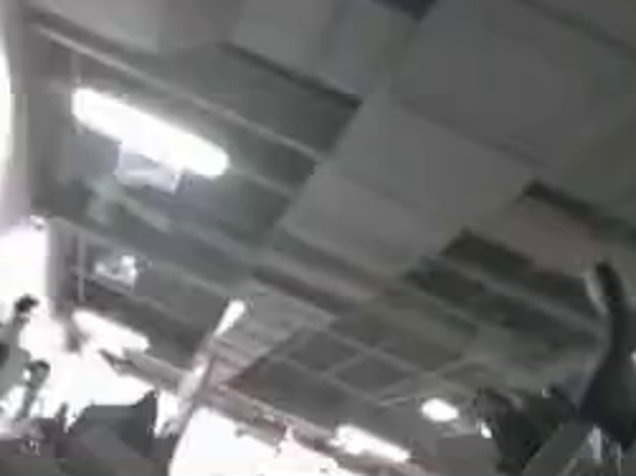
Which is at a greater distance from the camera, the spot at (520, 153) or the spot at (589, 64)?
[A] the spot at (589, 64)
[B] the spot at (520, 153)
[B] the spot at (520, 153)
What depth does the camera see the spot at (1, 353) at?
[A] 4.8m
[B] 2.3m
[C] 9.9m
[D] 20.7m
[A] 4.8m
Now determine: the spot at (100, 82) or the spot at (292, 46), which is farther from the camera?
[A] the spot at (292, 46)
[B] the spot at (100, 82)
[B] the spot at (100, 82)
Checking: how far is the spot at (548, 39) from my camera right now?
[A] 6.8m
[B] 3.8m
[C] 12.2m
[B] 3.8m
